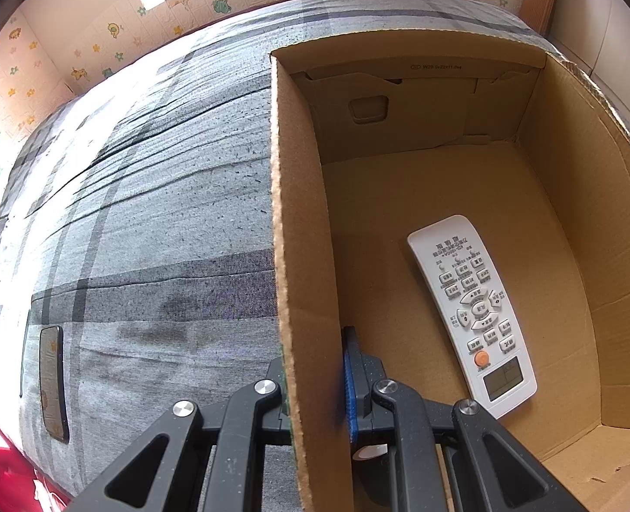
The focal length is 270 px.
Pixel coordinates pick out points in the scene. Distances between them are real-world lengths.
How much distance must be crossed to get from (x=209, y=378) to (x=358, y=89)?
229 mm

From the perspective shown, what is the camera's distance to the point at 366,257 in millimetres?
184

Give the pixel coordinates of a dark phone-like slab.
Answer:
(52, 383)

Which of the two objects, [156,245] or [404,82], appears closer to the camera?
[404,82]

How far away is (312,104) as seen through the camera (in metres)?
0.167

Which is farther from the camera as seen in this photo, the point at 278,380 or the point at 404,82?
the point at 404,82

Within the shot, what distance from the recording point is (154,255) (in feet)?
0.743

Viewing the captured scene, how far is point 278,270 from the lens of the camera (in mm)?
73

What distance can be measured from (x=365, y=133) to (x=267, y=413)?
20.1 cm

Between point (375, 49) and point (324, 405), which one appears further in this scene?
point (375, 49)

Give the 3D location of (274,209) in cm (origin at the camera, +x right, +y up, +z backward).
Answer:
(-1.3, 1.4, -8.1)

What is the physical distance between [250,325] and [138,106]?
0.546 metres

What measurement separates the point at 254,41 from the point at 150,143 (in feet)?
1.022

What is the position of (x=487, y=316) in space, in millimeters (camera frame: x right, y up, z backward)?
(103, -36, -133)

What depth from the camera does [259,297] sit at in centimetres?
18.7

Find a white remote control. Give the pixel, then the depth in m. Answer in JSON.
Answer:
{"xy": [473, 308], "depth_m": 0.136}

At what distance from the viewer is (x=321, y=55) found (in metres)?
0.132

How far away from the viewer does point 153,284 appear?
21.2 cm

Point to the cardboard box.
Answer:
[557, 209]

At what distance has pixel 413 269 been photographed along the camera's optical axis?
0.174m
